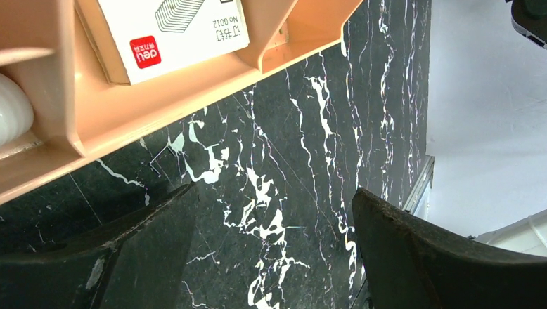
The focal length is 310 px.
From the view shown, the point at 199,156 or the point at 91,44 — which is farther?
the point at 199,156

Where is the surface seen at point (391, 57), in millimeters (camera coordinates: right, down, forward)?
(154, -126, 392)

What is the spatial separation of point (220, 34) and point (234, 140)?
83 millimetres

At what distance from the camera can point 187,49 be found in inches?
4.02

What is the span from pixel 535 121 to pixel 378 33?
16.78 inches

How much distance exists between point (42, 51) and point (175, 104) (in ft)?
0.17

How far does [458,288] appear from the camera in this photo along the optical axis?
6.0cm

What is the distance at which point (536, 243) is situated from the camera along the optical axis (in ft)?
1.32

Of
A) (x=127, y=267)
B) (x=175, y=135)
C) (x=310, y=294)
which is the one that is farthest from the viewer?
(x=310, y=294)

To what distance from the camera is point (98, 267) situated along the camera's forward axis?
0.07m

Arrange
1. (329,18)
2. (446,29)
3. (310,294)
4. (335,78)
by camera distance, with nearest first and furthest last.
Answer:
(329,18)
(335,78)
(310,294)
(446,29)

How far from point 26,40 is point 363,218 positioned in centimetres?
12.1

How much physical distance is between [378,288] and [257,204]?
0.12 m

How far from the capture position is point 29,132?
3.63 inches

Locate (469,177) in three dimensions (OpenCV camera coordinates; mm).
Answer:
(447, 52, 680)

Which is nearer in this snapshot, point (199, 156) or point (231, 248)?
point (199, 156)

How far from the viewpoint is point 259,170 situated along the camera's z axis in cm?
21.1

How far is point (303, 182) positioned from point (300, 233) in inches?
1.86

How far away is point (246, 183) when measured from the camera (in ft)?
0.66

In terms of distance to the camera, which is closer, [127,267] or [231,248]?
[127,267]

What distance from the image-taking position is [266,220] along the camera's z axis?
0.741 feet

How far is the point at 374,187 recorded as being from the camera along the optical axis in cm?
41.6

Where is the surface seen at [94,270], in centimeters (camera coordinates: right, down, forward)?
(-4.0, 2.6, 6.8)
